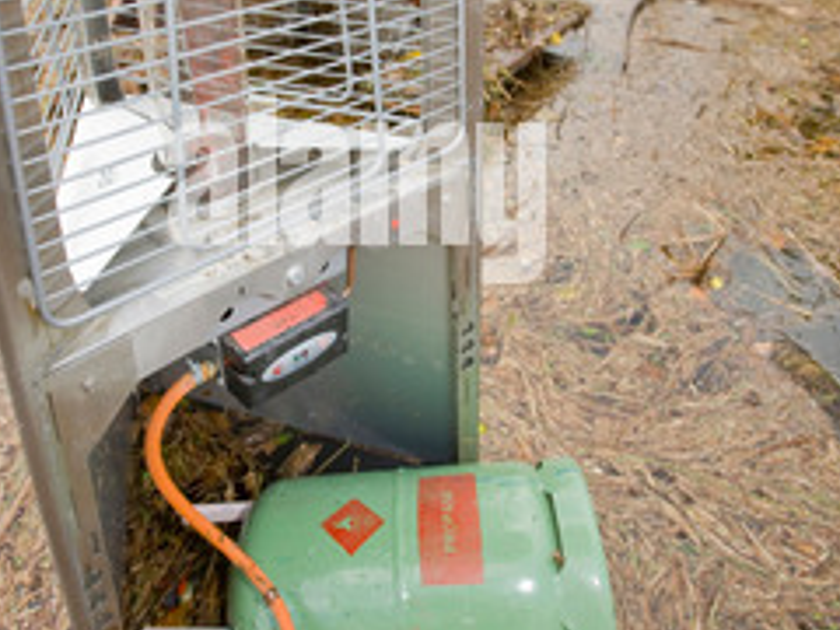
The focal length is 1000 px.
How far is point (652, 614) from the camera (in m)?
1.799
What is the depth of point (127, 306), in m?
1.426
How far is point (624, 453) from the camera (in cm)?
204.6
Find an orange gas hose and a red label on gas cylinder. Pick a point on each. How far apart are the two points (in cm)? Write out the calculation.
Orange gas hose: pixel (246, 568), depth ≈ 161.2 cm
Red label on gas cylinder: pixel (449, 530), depth ≈ 164.3 cm
Offset in the image plane ≈ 33.4 cm
Depth offset = 164.3 - 161.2 = 3.1 cm
Distance = sqrt(offset in the image plane^2 + depth offset^2) = sqrt(33.4^2 + 3.1^2) = 33.5 cm
